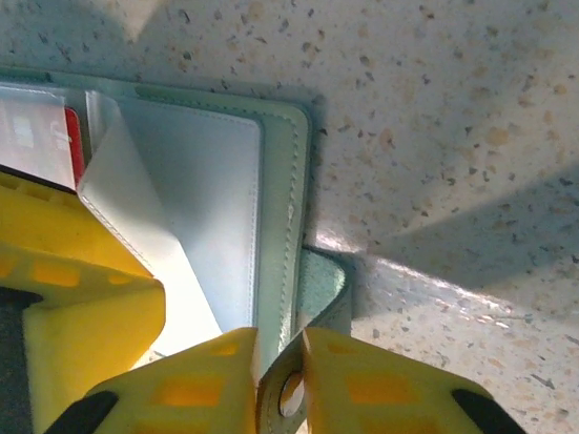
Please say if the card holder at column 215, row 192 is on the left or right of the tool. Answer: left
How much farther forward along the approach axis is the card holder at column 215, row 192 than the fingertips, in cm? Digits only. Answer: 4.0
